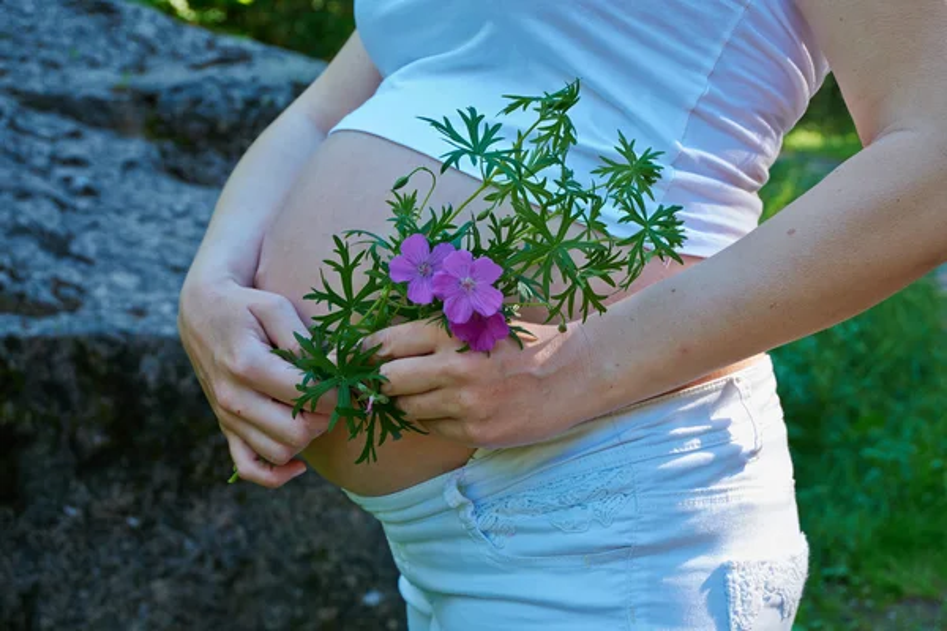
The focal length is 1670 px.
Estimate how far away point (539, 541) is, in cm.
110.9
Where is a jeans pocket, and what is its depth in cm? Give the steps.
Pixel: (554, 515)
Edges: (461, 522), (635, 505)
Size in pixels = √((635 − 461)² + (522 − 505)²) = 175 px
True size ≈ 11.5 cm
Distance from the camera = focal length × true size ÷ size in pixels = 1670 × 11.5 ÷ 175 = 109.7 cm
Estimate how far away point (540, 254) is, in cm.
100.5
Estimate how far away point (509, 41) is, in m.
1.117
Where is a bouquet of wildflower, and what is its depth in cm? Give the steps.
Pixel: (480, 254)
Edges: (297, 387), (647, 150)
Size in pixels = √((647 − 297)² + (387 − 150)²) = 423 px
True size ≈ 26.0 cm
Distance from the camera = focal length × true size ÷ size in pixels = 1670 × 26.0 ÷ 423 = 102.6 cm
